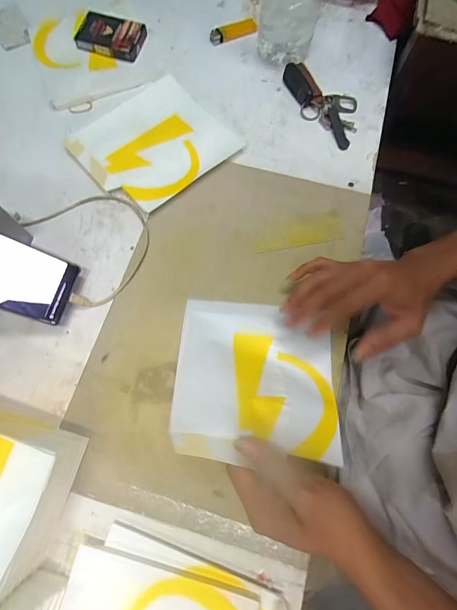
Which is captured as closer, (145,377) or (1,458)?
(1,458)

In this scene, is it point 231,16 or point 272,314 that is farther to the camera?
point 231,16

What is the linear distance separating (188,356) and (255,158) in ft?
1.004

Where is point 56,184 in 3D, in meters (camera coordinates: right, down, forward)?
(-0.244, -0.170, 0.456)

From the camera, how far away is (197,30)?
0.543m

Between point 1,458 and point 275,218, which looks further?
point 275,218

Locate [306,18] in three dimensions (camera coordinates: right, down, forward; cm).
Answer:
(11.7, -42.9, 48.7)

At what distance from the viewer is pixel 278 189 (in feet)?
1.497

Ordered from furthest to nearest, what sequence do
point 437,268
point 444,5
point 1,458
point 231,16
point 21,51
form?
point 231,16 → point 21,51 → point 444,5 → point 437,268 → point 1,458

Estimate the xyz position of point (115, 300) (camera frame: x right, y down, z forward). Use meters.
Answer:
(-0.138, -0.006, 0.397)

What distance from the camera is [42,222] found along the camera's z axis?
17.02 inches

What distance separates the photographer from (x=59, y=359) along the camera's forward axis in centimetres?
37.4

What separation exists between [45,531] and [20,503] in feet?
0.279

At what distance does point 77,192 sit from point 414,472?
0.535 metres

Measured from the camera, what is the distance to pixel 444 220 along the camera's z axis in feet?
4.122

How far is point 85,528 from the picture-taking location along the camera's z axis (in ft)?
1.062

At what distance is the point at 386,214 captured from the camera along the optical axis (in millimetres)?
1212

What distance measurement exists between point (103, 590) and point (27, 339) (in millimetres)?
265

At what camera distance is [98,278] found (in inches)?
16.00

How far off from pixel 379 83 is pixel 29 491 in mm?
699

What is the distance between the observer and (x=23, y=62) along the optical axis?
0.509 metres

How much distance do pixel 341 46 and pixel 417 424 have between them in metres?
0.602

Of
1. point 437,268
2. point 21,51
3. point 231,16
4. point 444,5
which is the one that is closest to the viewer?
point 437,268
